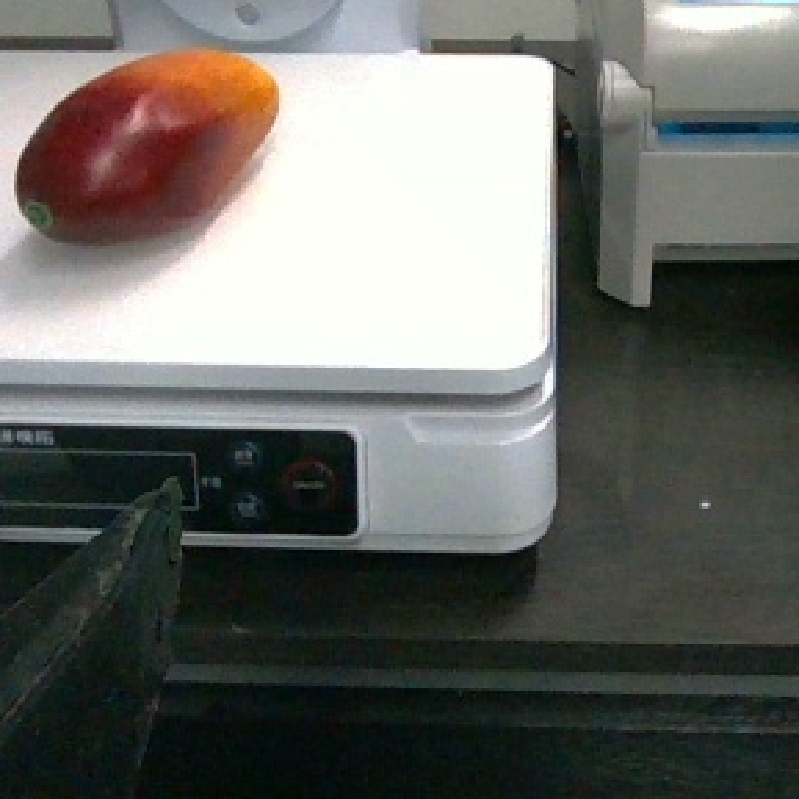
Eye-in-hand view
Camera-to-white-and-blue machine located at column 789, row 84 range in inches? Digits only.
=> 18.9
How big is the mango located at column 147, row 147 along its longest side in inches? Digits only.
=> 3.9
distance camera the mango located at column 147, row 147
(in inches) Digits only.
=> 14.9
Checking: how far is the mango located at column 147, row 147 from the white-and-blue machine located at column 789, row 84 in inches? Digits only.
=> 10.4
